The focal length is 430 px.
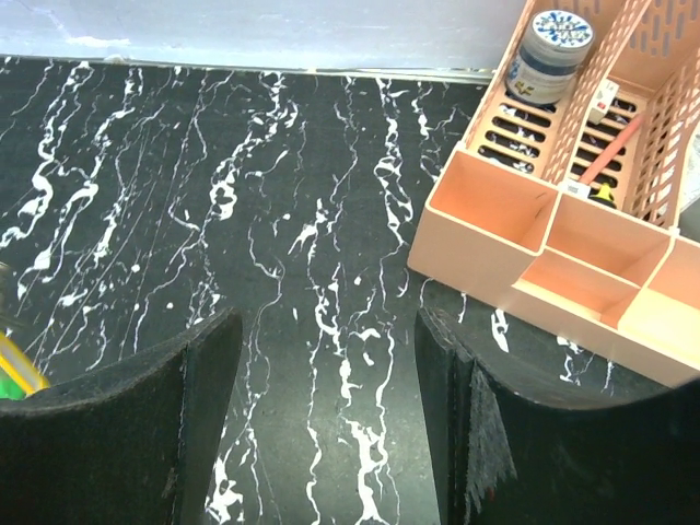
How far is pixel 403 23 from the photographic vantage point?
47.0cm

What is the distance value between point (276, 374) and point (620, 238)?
27.5 cm

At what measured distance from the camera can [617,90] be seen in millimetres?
477

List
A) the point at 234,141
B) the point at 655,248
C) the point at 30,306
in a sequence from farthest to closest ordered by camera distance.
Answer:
the point at 234,141
the point at 30,306
the point at 655,248

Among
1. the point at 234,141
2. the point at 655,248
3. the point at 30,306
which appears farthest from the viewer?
the point at 234,141

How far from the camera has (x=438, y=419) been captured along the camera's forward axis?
0.347 feet

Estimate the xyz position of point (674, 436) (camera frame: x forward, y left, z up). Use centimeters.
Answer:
(3.9, -3.0, -1.6)

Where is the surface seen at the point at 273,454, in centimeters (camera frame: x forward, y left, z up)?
(30.0, 5.4, -13.2)

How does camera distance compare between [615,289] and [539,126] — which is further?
[539,126]

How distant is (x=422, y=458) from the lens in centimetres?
30.3

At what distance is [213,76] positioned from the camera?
1.561 ft

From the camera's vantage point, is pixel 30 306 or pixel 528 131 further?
pixel 528 131

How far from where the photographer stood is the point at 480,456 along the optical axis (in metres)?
0.08

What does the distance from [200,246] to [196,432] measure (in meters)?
0.29

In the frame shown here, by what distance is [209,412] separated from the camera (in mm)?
117

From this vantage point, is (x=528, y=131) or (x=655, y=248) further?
(x=528, y=131)

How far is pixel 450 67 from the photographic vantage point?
1.670 ft

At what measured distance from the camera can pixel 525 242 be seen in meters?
0.34

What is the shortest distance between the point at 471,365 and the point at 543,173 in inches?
15.11

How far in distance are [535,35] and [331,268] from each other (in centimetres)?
30.3

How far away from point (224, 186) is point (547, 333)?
1.028 ft

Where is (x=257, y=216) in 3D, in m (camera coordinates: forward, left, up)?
(0.391, 0.085, 0.046)

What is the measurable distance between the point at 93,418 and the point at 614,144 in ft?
1.63
